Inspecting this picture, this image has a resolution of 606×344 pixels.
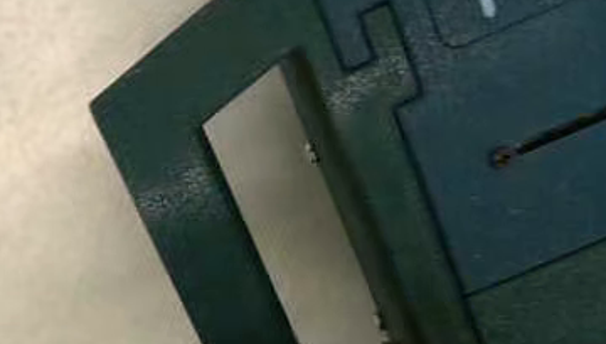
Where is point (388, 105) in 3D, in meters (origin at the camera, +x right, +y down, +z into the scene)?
(0.014, -0.011, 0.127)

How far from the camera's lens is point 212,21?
124 mm

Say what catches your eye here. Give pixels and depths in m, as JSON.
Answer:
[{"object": "teal side handle", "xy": [239, 285], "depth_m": 0.130}]

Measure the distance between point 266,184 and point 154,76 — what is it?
92 mm

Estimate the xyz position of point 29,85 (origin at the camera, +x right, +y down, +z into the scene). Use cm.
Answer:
(-7.8, -2.4, 20.5)

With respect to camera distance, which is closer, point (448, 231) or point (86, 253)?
point (448, 231)

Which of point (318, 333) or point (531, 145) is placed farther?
point (318, 333)

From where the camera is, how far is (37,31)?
0.204 m

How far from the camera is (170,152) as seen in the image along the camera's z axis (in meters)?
0.127

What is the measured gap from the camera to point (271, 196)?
214 mm

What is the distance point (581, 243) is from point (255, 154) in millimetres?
102

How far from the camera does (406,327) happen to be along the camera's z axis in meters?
0.134

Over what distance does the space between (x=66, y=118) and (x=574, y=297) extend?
0.143 meters

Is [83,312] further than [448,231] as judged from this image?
Yes

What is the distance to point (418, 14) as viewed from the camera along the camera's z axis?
0.126m

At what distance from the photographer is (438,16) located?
0.126 m

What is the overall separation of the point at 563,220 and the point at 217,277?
0.062 m

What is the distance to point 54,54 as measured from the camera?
0.672 ft
